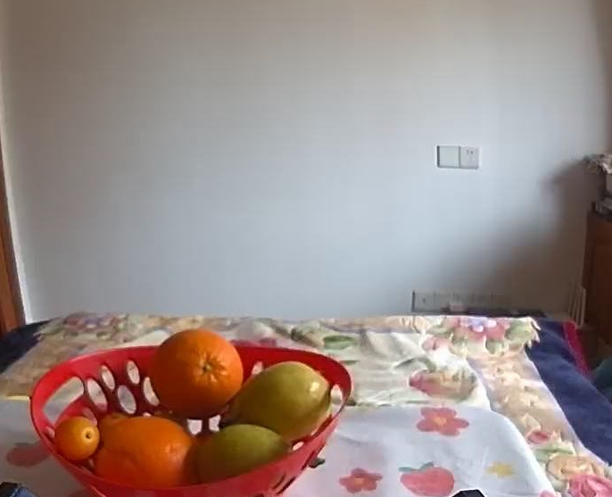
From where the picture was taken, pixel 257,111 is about 214 cm away.
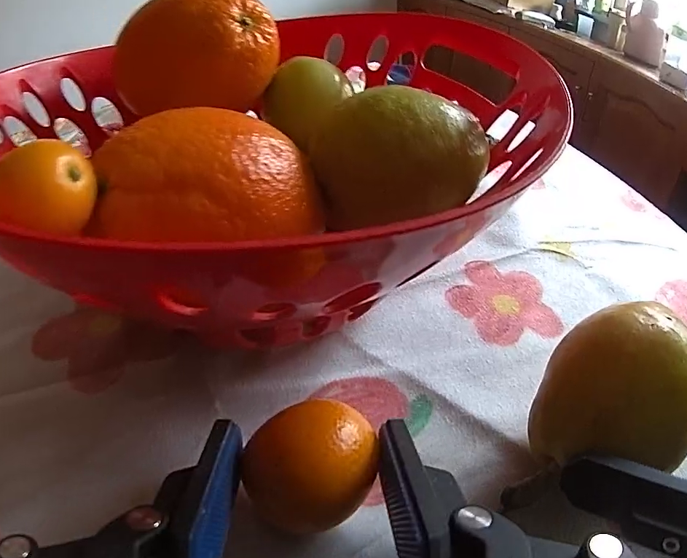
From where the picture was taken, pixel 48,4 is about 125 cm away.
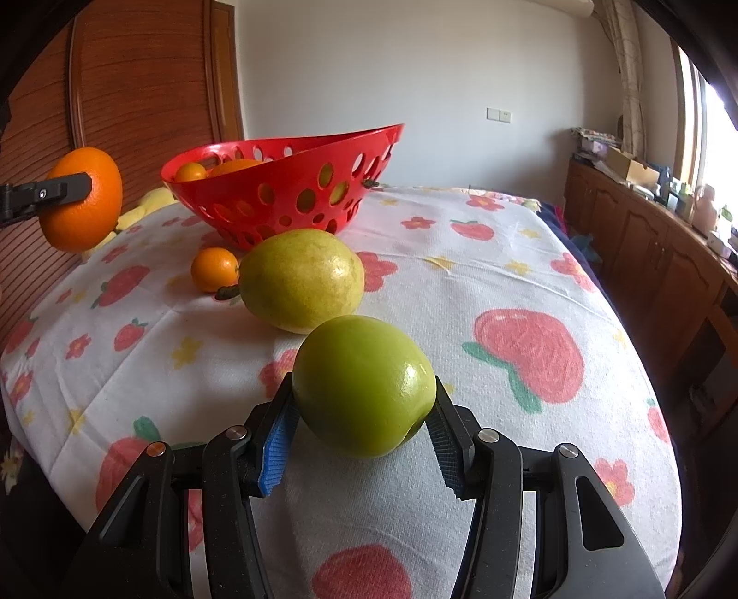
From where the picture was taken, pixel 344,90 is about 158 cm away.
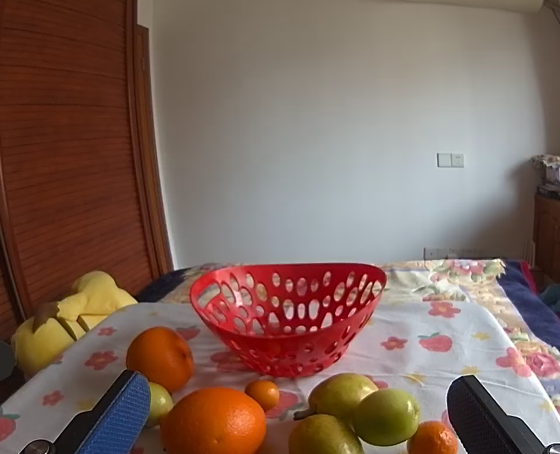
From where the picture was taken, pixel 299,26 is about 204 cm away.
